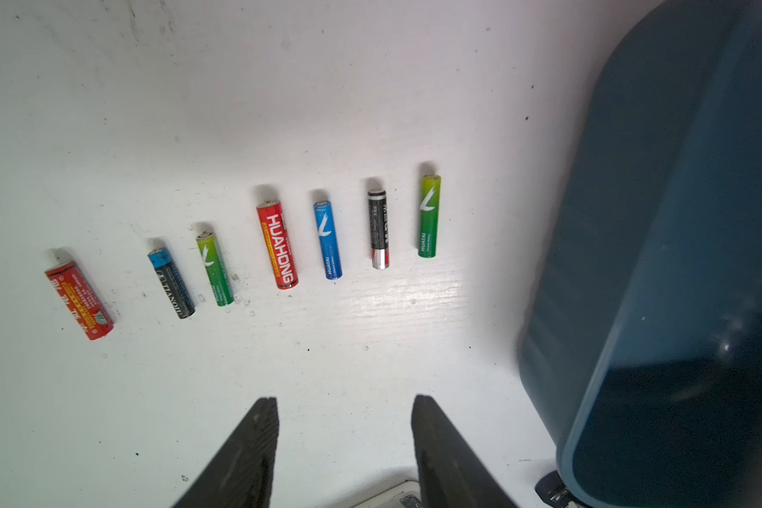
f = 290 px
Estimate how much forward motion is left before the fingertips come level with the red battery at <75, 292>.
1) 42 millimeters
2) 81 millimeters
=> 2) 81 millimeters
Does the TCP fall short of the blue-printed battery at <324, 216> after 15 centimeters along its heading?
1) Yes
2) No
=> 2) No
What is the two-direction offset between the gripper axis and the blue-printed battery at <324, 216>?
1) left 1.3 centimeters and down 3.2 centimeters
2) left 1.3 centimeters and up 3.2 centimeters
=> 2) left 1.3 centimeters and up 3.2 centimeters
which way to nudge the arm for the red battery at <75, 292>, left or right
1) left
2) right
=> 1) left
